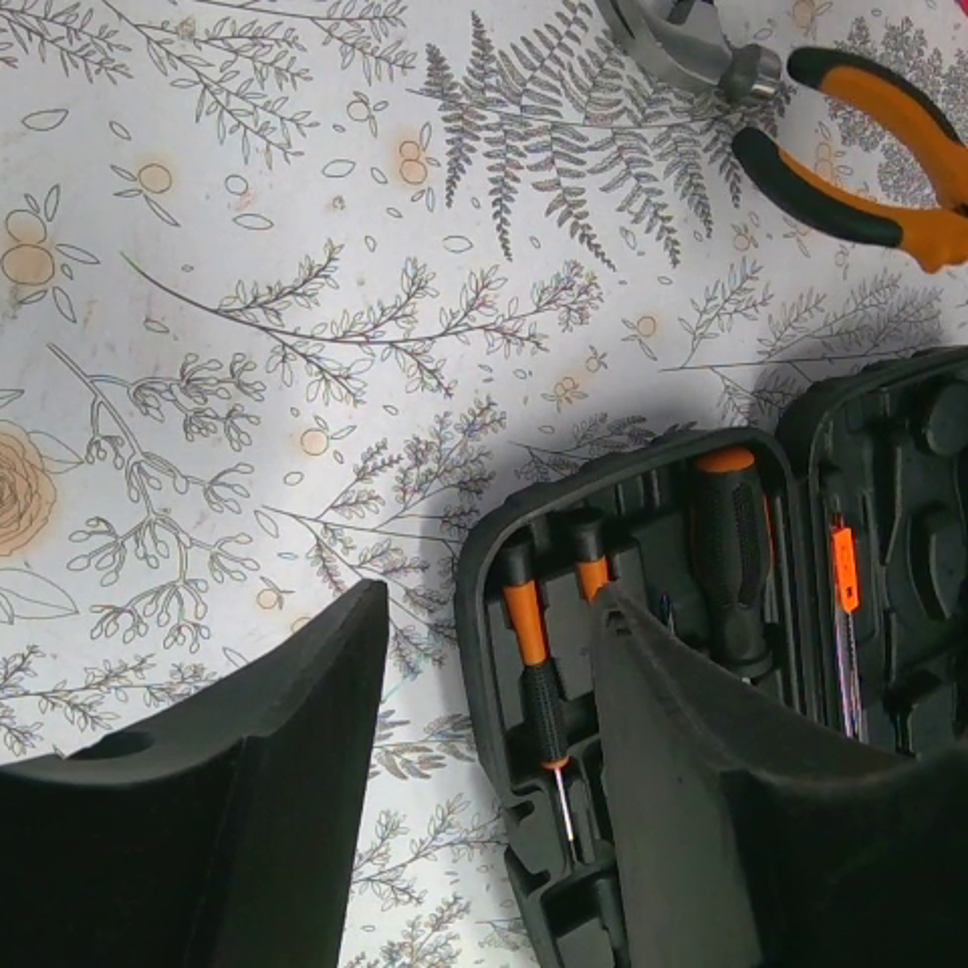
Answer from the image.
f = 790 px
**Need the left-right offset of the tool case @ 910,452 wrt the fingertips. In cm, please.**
Right by 18.9 centimetres

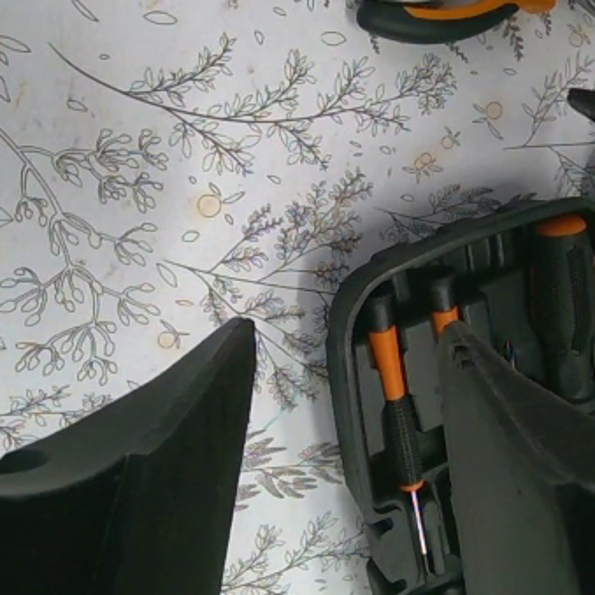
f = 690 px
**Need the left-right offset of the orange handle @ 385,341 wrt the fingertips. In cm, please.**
Right by 1.4 centimetres

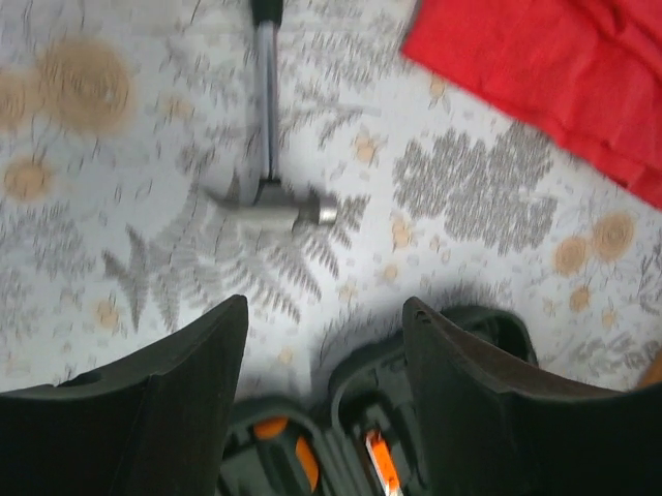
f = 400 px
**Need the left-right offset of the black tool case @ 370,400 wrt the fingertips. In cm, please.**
Right by 2.8 centimetres

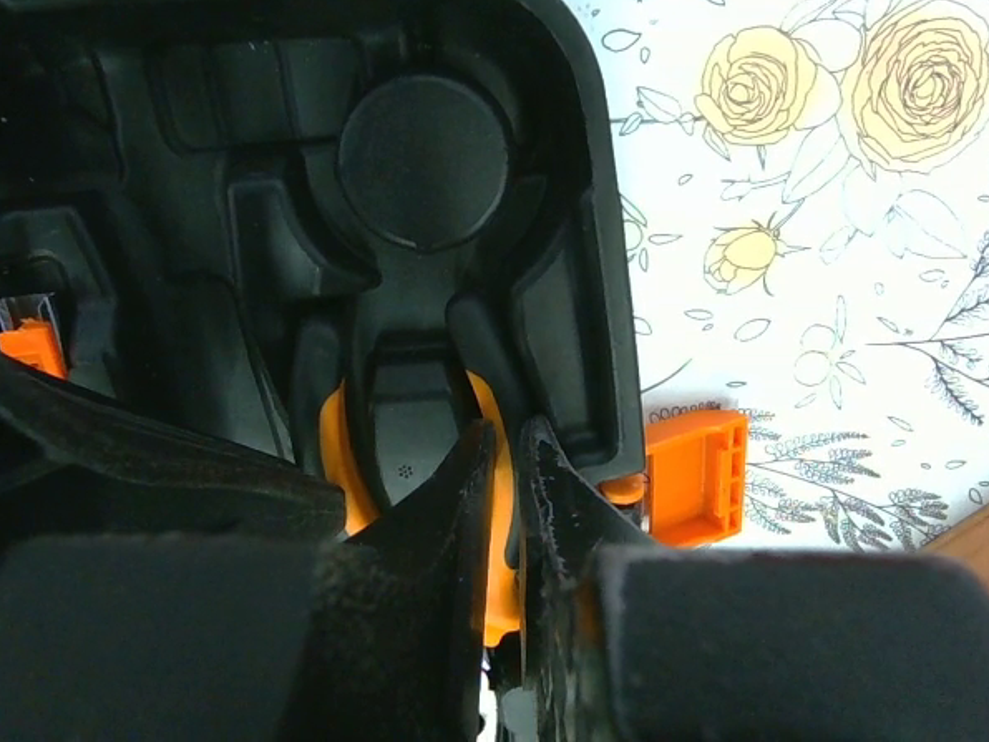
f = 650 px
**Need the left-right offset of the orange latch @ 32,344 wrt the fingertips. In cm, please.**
Left by 10.1 centimetres

